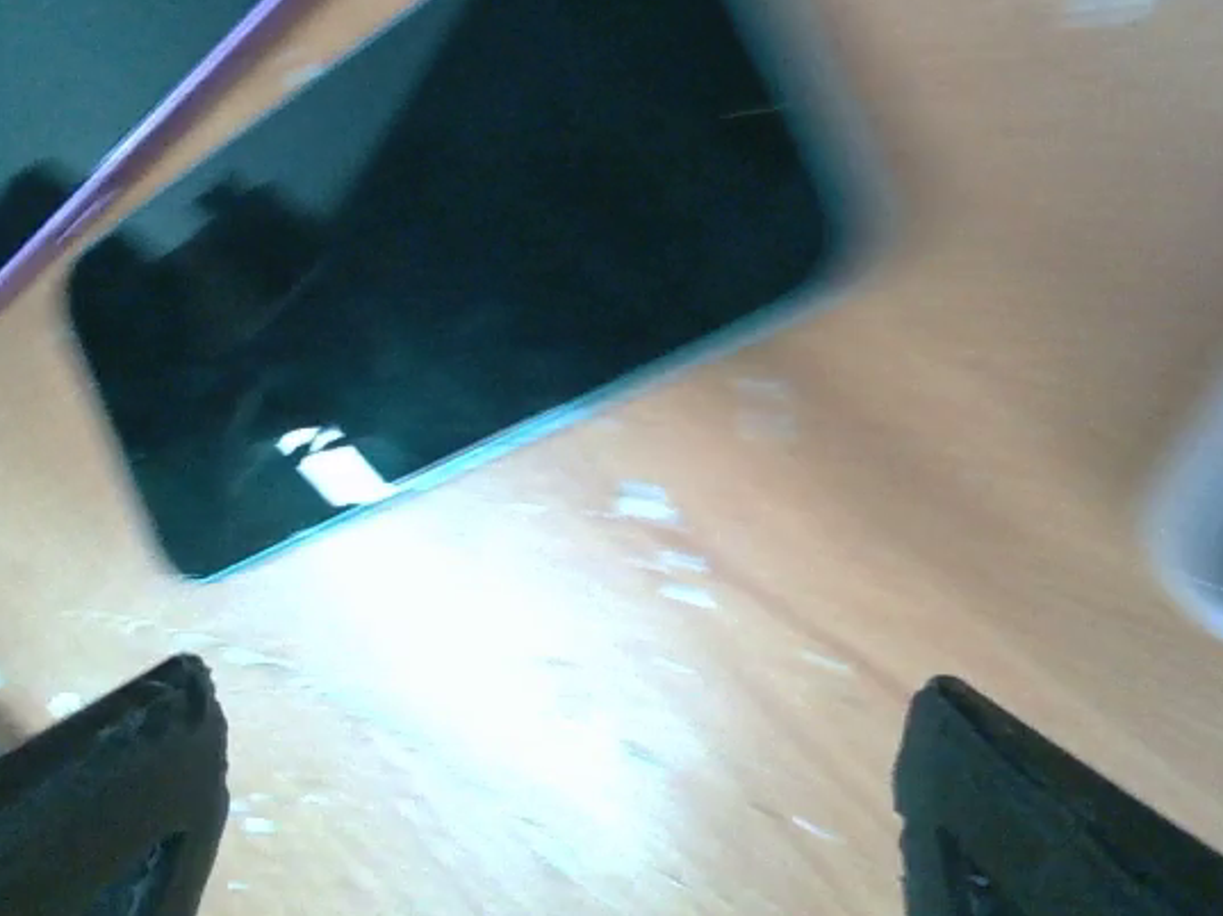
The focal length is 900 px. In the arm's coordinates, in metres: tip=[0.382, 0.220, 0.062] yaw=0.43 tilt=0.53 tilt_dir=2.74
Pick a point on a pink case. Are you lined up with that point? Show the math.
Pink case: at (265, 19)
Where the gripper would land: (693, 565)
Error right in the image ≈ -0.074 m
Error up in the image ≈ 0.093 m
Image right, in the arm's axes = (cos(yaw), sin(yaw)) = (cos(0.43), sin(0.43)) = (0.909, 0.417)
Image up, in the arm's axes = (-sin(yaw), cos(yaw)) = (-0.417, 0.909)
Move = error right * image right + error up * image up = -0.074 * (0.909, 0.417) + 0.093 * (-0.417, 0.909) = (-0.106, 0.054) m
Goal = tip + move = (0.382, 0.220) + (-0.106, 0.054) = (0.276, 0.274) m
Distance to move = sqrt((-0.106)^2 + 0.054^2) = 0.119 m
Lined up (within 0.02 m)? 0.119 >= 0.02, so no
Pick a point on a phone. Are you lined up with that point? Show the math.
Phone: at (588, 172)
Where the gripper would land: (693, 565)
Error right in the image ≈ -0.014 m
Error up in the image ≈ 0.063 m
Image right, in the arm's axes = (cos(yaw), sin(yaw)) = (cos(0.43), sin(0.43)) = (0.909, 0.417)
Image up, in the arm's axes = (-sin(yaw), cos(yaw)) = (-0.417, 0.909)
Move = error right * image right + error up * image up = -0.014 * (0.909, 0.417) + 0.063 * (-0.417, 0.909) = (-0.039, 0.051) m
Goal = tip + move = (0.382, 0.220) + (-0.039, 0.051) = (0.343, 0.271) m
Distance to move = sqrt((-0.039)^2 + 0.051^2) = 0.064 m
Lined up (within 0.02 m)? 0.064 >= 0.02, so no
